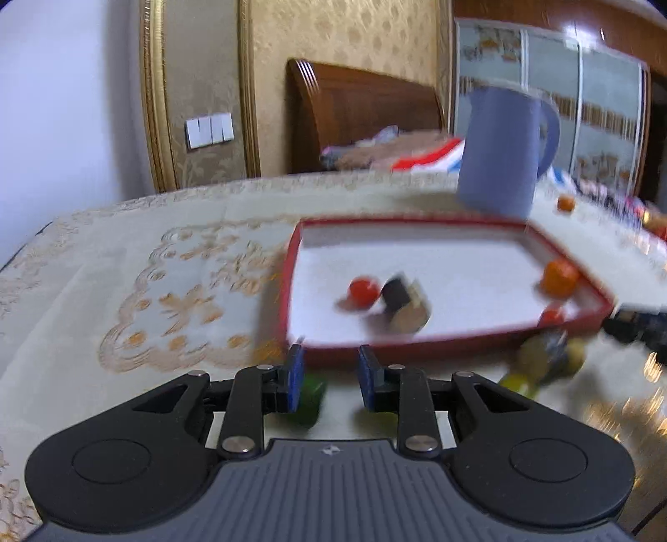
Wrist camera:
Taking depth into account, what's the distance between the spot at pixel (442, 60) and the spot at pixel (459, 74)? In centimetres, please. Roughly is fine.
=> Approximately 83 cm.
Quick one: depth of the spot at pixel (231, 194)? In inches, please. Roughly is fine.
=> About 22 in.
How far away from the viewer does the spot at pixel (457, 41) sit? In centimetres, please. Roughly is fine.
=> About 264 cm.
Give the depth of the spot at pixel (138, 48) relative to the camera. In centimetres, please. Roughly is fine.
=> The spot at pixel (138, 48) sits about 55 cm away.
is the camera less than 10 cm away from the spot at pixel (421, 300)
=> nope
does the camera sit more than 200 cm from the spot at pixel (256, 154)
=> nope
